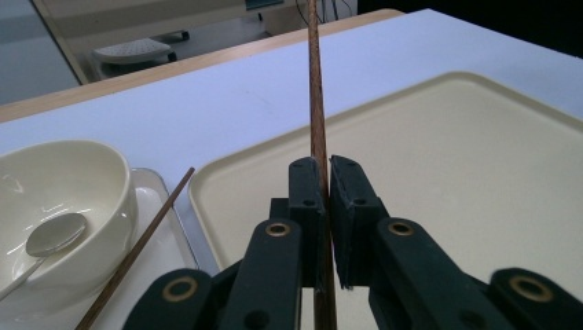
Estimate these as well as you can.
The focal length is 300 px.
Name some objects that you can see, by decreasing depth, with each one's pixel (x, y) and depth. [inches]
1. beige tray: [492, 172]; 10.7 in
2. white tray: [168, 249]; 8.8 in
3. white bowl: [40, 183]; 8.6 in
4. metal spoon: [55, 234]; 8.3 in

